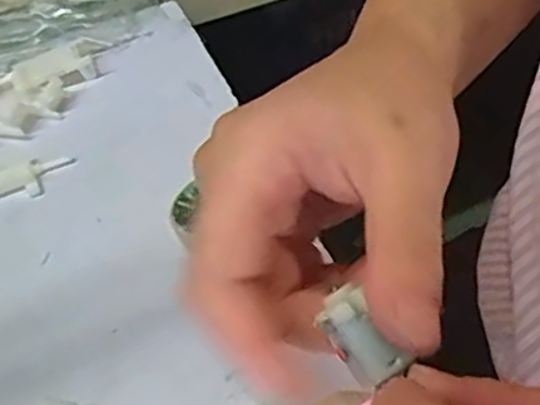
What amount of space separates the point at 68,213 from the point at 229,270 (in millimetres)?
205

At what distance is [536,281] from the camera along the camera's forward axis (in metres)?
0.33

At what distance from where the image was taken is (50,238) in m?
0.37

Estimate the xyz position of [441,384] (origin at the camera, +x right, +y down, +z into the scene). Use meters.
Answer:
(0.044, 0.047, 0.183)

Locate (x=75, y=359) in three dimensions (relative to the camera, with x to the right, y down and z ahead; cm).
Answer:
(-8.0, 6.6, 32.7)

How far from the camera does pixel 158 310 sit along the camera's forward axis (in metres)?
0.34

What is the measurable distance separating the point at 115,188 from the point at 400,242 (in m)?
0.23

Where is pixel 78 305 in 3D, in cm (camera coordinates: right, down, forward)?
(-8.3, 4.6, 34.5)

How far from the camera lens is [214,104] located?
41.3cm

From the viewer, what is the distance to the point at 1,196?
387mm

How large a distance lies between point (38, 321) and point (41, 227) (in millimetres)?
53

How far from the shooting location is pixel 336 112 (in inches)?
8.17

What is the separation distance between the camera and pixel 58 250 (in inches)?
14.32

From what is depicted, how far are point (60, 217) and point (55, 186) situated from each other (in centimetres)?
2.0

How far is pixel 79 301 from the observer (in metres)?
0.35

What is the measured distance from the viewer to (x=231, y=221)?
19.6cm
